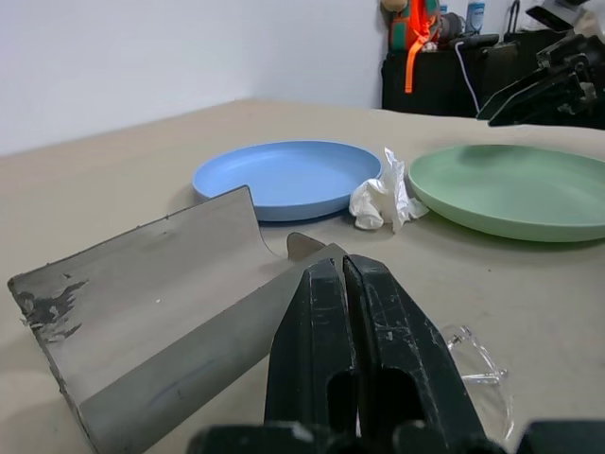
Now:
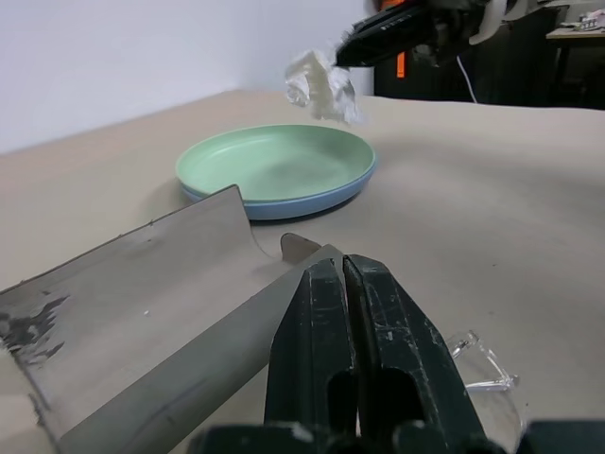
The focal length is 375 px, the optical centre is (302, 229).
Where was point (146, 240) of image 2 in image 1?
[162, 233]
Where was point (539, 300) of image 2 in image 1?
[531, 303]
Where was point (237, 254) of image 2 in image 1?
[246, 251]
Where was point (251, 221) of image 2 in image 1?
[260, 222]
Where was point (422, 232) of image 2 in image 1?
[422, 237]
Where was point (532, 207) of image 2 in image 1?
[530, 218]
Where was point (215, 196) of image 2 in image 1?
[227, 195]
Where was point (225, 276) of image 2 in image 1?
[233, 271]
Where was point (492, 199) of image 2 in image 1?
[491, 209]
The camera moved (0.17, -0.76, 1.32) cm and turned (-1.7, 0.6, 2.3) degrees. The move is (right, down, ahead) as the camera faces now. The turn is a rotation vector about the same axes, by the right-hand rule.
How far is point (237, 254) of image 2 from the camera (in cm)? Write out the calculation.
Same point in image 1: (246, 251)
Lens distortion: small
With the camera's turn undone = (246, 251) rotated by (1.7, -0.6, -2.3) degrees = (243, 242)
Parallax in y = 242 − 254 = -12 px
Pixels from centre = 242 − 229 = 13 px
Depth = (focal length × move down − pixels from centre × move ahead) / parallax = (375 × (-0.76) − 13 × 1.32) / (-12) = (-285 − 17.16) / (-12) = -302.16 / (-12) = 25.2 cm
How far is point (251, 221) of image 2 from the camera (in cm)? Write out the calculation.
Same point in image 1: (260, 222)
Lens distortion: small
With the camera's turn undone = (260, 222) rotated by (1.7, -0.6, -2.3) degrees = (256, 213)
Parallax in y = 213 − 221 = -8 px, too small to triangulate
Depth ≈ 31.0 cm
